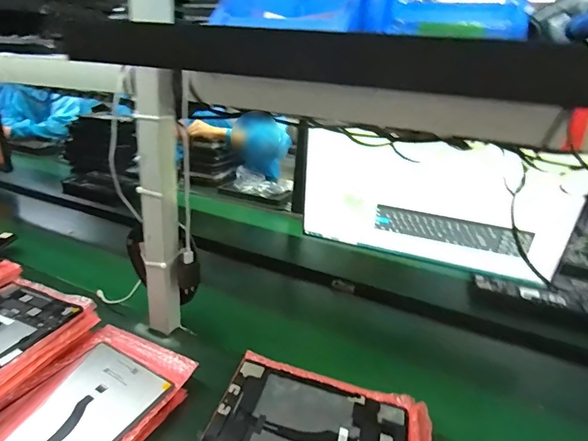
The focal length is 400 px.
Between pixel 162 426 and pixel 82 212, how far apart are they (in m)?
0.954

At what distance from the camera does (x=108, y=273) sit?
97.1cm

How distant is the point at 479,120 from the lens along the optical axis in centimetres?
44.3

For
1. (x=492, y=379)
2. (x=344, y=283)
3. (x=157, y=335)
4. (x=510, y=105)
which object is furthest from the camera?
(x=344, y=283)

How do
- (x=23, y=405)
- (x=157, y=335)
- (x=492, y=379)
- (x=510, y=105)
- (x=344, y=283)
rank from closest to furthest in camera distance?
(x=510, y=105) < (x=23, y=405) < (x=157, y=335) < (x=492, y=379) < (x=344, y=283)

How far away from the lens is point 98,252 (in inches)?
39.35

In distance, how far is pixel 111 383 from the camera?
1.790 ft

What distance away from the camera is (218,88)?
51.6 centimetres

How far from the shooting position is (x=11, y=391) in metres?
0.505

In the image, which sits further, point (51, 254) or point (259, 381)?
point (51, 254)

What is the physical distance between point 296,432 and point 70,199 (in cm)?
112.7

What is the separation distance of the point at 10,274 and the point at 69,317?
0.549 feet

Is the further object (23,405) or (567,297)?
(567,297)

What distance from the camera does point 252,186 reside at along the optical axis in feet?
4.644

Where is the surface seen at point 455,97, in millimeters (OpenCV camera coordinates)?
(173, -135, 451)

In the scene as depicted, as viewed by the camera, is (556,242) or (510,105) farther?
(556,242)

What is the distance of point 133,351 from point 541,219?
28.74 inches

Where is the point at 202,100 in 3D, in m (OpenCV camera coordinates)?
(-0.130, -0.168, 0.539)

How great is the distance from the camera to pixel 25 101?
194.6cm

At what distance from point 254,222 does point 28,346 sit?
795 mm

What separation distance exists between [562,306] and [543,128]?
2.167ft

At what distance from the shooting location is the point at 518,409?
68.8 cm

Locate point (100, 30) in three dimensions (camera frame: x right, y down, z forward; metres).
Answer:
(-0.569, -0.557, 1.096)
